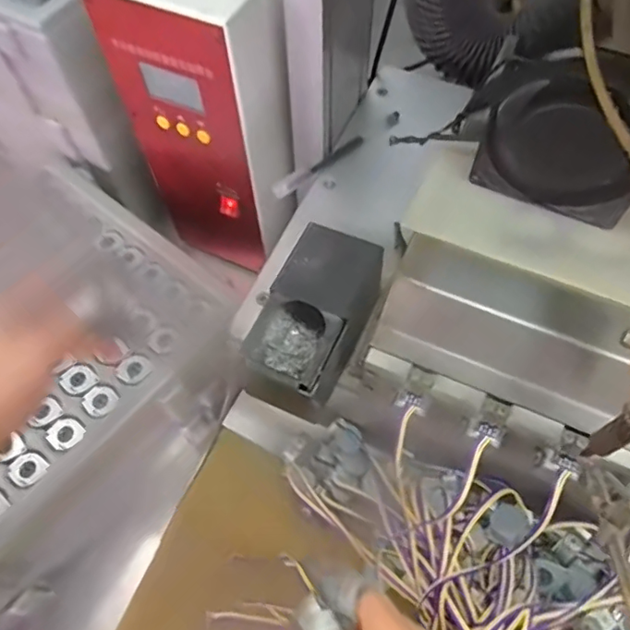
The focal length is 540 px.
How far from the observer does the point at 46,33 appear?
0.429 m

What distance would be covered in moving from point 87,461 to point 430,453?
0.267 metres

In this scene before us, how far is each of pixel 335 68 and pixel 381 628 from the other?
1.252 feet

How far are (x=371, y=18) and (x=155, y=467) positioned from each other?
0.445m

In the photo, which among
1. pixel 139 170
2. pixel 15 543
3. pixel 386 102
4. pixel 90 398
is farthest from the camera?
pixel 139 170

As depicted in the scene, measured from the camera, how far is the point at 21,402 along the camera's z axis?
0.342 m

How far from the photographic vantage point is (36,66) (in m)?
0.473

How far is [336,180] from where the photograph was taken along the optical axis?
47.3 centimetres

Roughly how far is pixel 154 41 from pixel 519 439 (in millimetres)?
360

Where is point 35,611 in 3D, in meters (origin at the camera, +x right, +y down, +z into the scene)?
(-0.247, 0.261, 0.480)

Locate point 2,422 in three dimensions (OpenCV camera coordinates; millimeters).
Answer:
(-194, 67, 337)

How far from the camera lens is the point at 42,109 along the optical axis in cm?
51.5

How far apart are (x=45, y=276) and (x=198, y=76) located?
252mm

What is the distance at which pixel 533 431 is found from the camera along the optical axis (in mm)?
306

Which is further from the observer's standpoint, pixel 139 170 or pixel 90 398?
pixel 139 170

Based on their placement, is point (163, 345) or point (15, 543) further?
point (163, 345)

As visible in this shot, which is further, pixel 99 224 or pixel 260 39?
pixel 99 224

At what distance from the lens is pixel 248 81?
1.289 ft

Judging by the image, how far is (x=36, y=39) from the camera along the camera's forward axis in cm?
44.3

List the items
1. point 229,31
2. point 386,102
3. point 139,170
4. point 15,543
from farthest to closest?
point 139,170
point 386,102
point 15,543
point 229,31

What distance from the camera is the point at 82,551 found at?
488 millimetres

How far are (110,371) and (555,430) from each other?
0.342 m

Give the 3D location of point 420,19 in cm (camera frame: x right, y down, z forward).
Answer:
(10.8, -30.0, 55.3)
